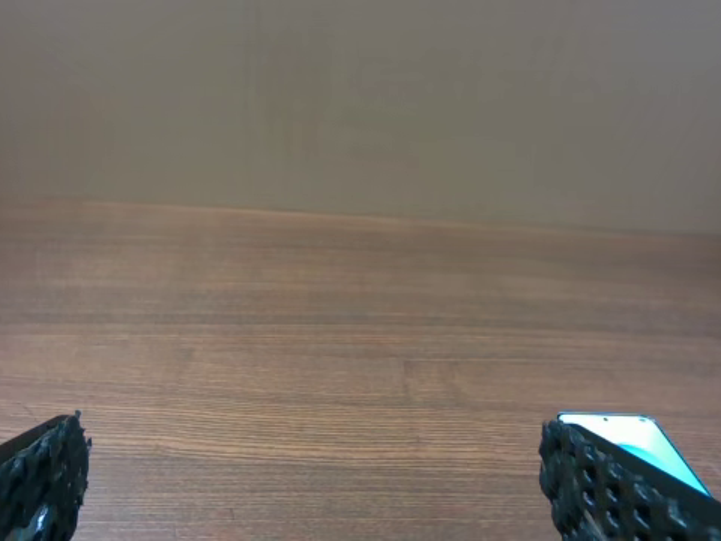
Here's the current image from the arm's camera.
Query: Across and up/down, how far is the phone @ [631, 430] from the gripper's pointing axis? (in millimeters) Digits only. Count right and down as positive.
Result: [205, 164]
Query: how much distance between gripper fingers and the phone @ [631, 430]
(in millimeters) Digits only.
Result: 314
